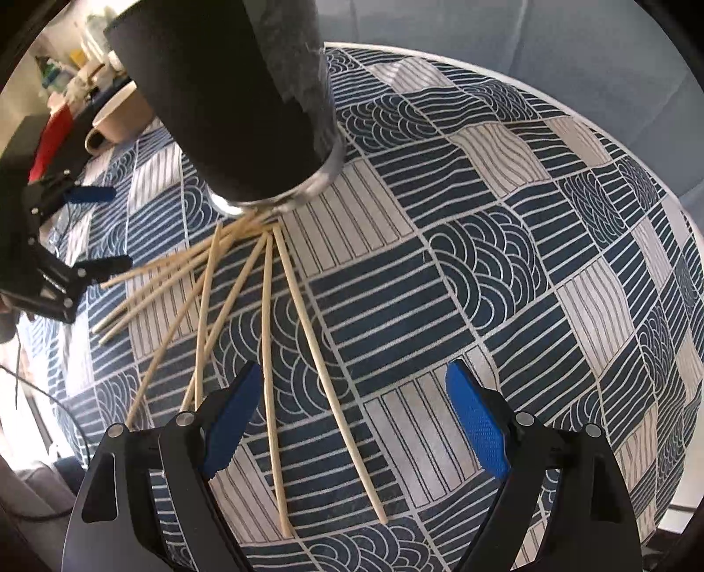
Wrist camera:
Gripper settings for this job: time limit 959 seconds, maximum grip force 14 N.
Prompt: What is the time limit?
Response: 959 seconds

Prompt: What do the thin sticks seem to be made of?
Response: They seem to be made of wood or bamboo.

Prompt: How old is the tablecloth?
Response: The photo can't show how old the tablecloth is.

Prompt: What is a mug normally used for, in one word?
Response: Drinking

Prompt: Depth-wise, which is further back, the spot seen at (238, 88) or the chopsticks seen at (269, 335)?
Response: The chopsticks are more distant.

